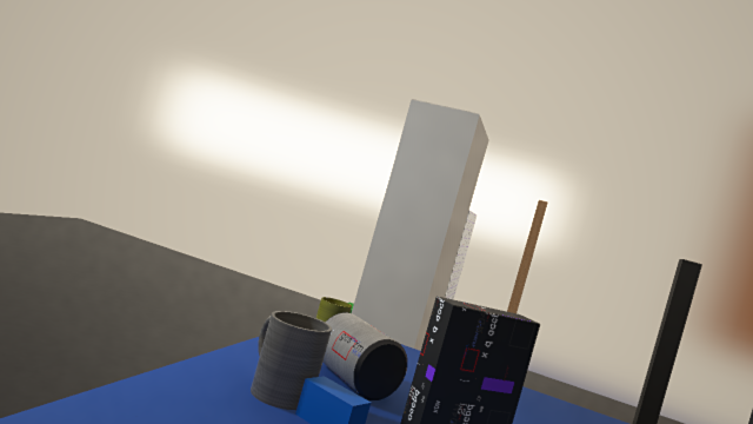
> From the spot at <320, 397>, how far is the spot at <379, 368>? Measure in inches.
5 inches
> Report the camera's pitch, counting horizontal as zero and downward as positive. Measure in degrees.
0°
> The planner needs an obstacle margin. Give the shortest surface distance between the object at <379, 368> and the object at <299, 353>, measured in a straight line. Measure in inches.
2 inches
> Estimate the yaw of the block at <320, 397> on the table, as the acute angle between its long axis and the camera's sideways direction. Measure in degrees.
37°
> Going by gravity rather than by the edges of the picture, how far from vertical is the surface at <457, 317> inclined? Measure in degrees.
1°
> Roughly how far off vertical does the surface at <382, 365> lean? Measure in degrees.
0°
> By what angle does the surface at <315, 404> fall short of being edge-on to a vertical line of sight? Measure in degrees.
0°
